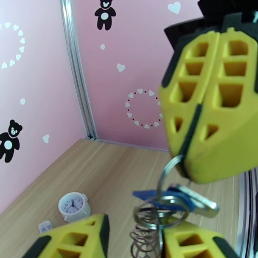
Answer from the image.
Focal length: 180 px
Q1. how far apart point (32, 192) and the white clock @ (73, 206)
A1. 22.1 centimetres

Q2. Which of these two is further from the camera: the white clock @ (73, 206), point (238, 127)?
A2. the white clock @ (73, 206)

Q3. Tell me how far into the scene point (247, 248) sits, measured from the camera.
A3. 26.3 centimetres

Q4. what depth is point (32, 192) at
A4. 53.9 centimetres

